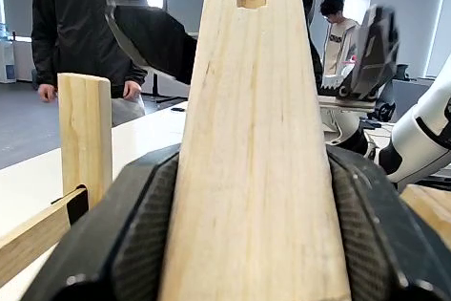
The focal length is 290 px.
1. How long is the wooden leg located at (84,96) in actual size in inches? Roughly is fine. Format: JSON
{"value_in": 4}
